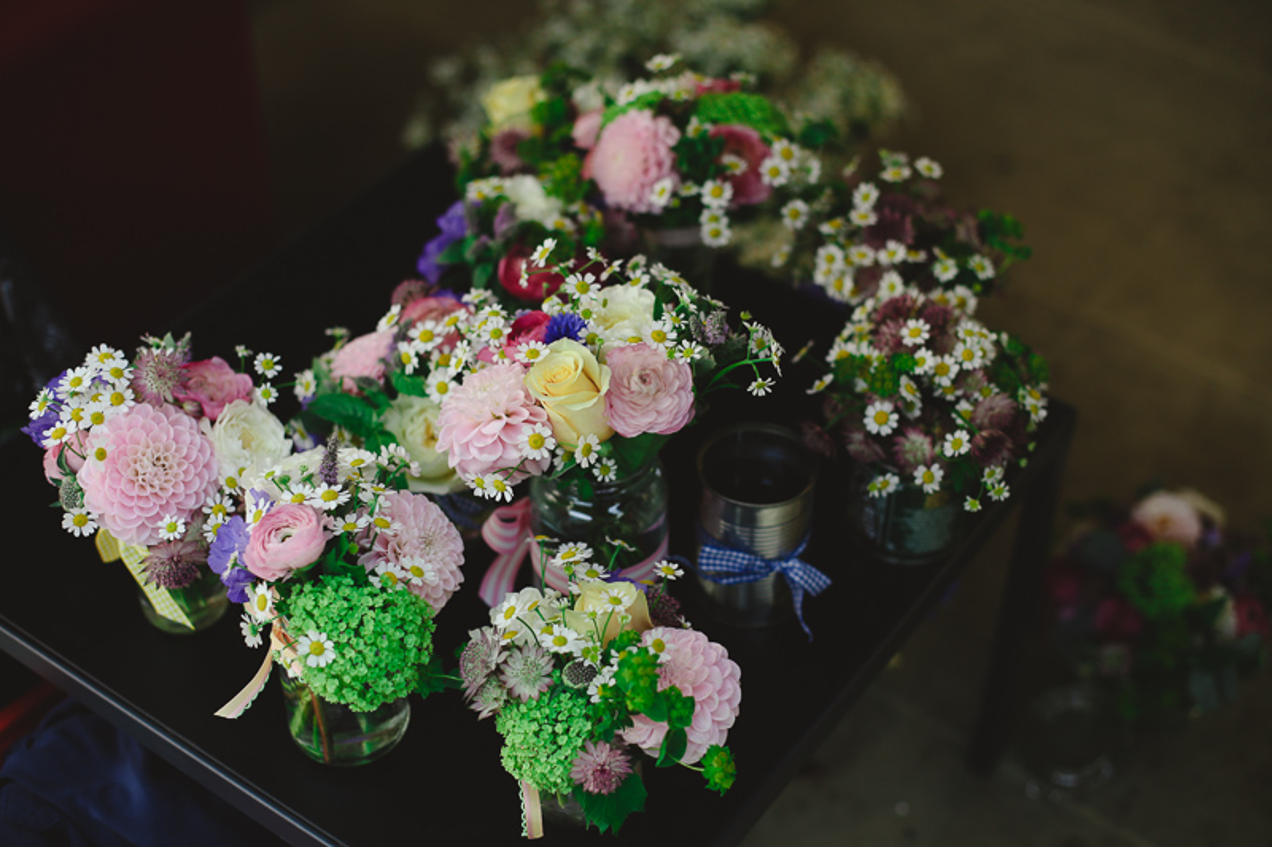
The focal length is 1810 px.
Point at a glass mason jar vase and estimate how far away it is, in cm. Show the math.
Pixel: (604, 514)
Opposite edges: (531, 507), (665, 520)
Span in pixels = √((665 - 531)² + (520 - 507)²) = 135 px
Physical span ≈ 8.0 cm
Distance from the camera = focal length × physical span / span in pixels = 1810 × 8.0 / 135 = 107.3 cm
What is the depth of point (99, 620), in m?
1.13
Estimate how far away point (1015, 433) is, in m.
1.12
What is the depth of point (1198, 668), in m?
1.50
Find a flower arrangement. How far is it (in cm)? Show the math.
Pixel: (617, 167)
Opposite edges: (439, 221), (824, 123)
Span in pixels = √((824 - 439)² + (221 - 123)²) = 397 px
Physical span ≈ 27.9 cm
Distance from the camera = focal length × physical span / span in pixels = 1810 × 27.9 / 397 = 127.2 cm
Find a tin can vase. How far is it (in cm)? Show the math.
Pixel: (754, 514)
Opposite edges: (748, 626), (759, 423)
Span in pixels = √((759 - 748)² + (626 - 423)²) = 203 px
Physical span ≈ 12.5 cm
Distance from the camera = focal length × physical span / span in pixels = 1810 × 12.5 / 203 = 111.5 cm
